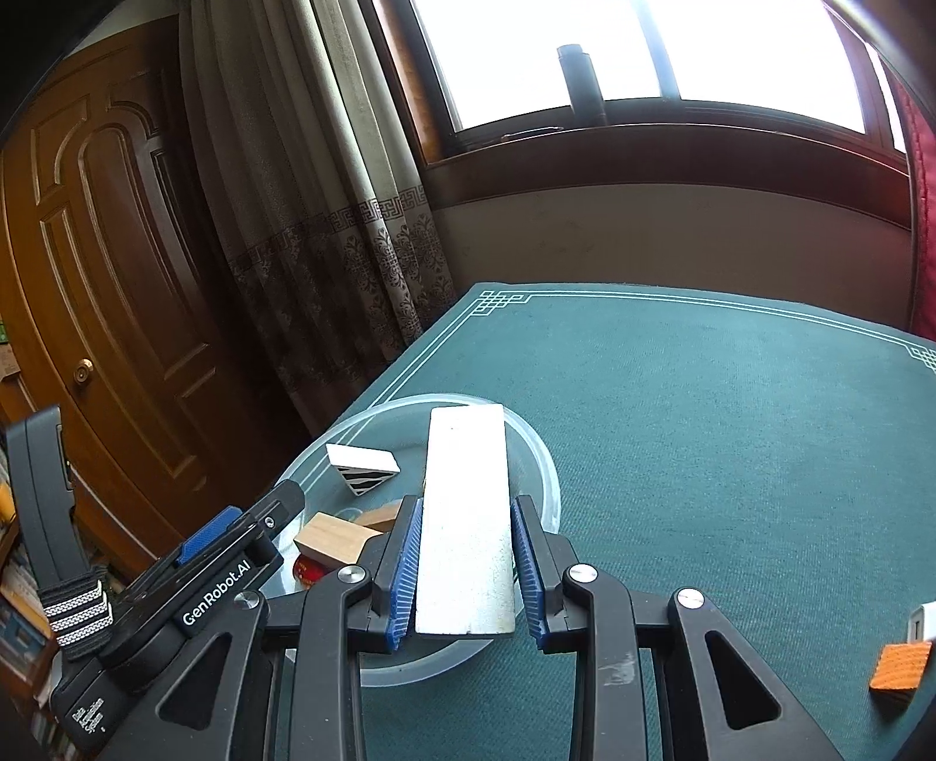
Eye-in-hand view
When the green table cloth at pixel (746, 450) is dragged toward the photo's centre, which side of it trails, left or right?
A. left
B. right
Answer: B
To drag the green table cloth at pixel (746, 450) away from the centre of the photo, which way should it be pulled, right or left?
A. right
B. left
Answer: A
